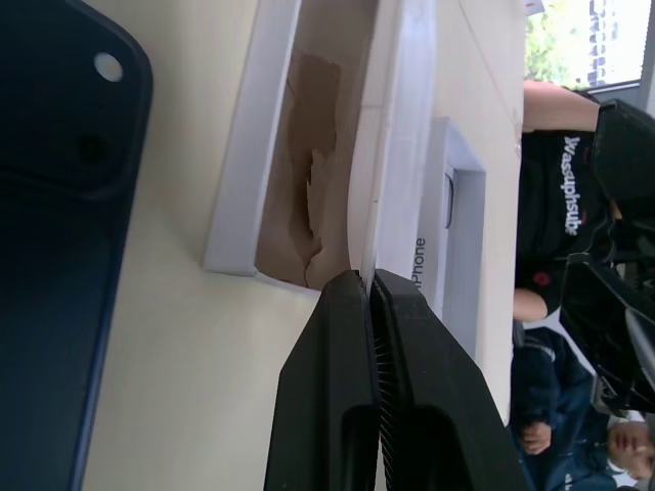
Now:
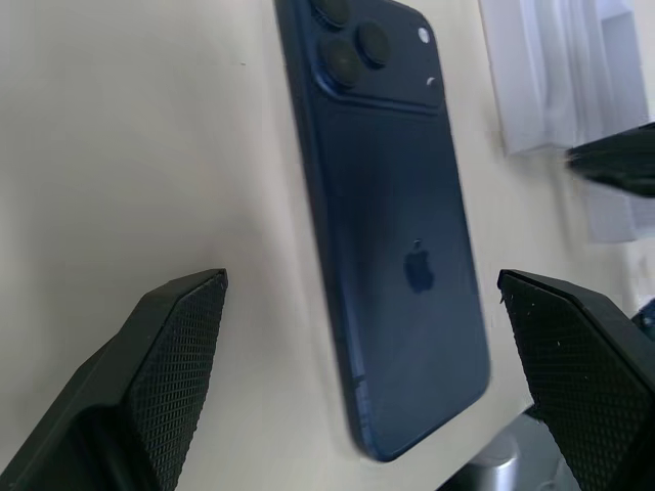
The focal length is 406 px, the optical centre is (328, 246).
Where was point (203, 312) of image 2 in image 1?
on the gripper
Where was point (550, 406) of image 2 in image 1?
on the gripper
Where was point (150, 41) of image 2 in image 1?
out of view
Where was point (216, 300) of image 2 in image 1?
on the gripper
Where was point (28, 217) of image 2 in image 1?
out of view
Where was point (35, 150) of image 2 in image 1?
out of view
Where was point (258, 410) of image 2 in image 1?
out of view
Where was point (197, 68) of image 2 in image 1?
out of view
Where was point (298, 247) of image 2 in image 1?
out of view
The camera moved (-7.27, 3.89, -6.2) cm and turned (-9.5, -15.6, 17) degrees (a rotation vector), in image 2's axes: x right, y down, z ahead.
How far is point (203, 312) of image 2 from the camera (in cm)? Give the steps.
Match in image 1: it moves with the camera, so can't triangulate
Estimated depth ~ 8.3 cm
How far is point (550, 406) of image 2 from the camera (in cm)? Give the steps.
Match in image 1: it moves with the camera, so can't triangulate
Estimated depth ~ 7.9 cm
